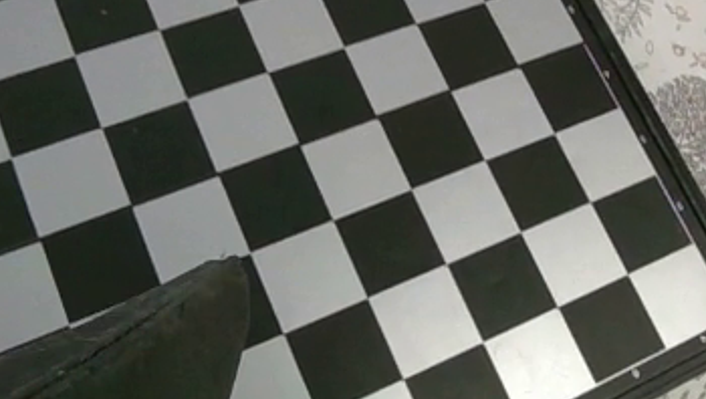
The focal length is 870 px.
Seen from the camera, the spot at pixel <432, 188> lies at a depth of 37.2 centimeters.
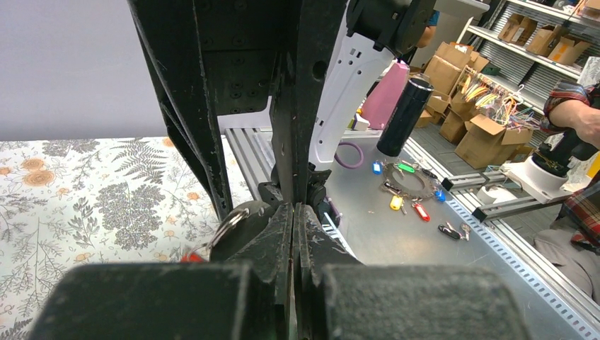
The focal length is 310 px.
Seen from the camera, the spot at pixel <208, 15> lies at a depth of 12.3 centimeters.
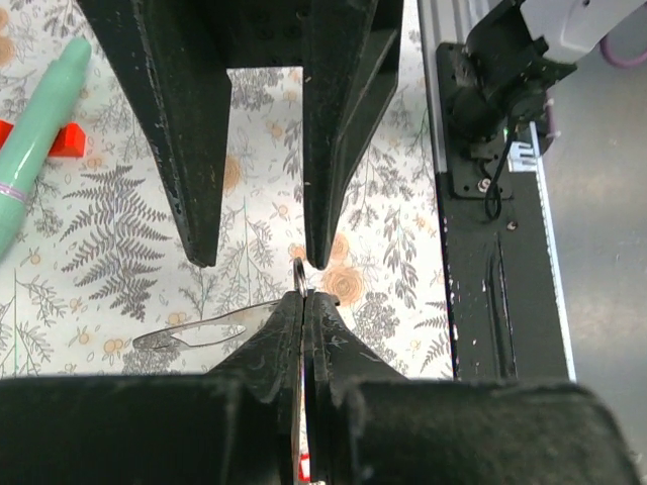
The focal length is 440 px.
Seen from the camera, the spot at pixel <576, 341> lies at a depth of 45.7 centimeters.
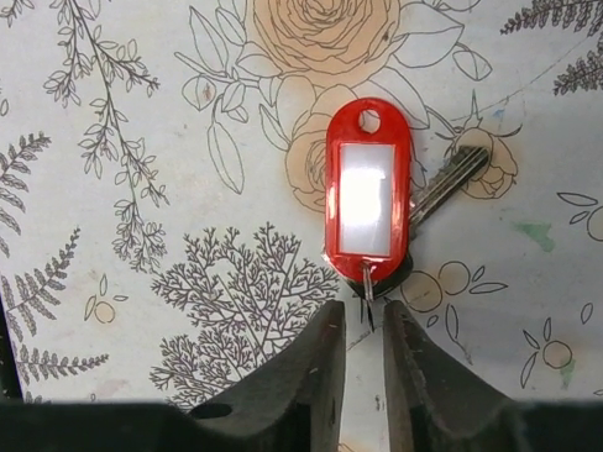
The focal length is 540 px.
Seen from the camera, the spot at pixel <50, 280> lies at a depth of 18.2 centimeters.
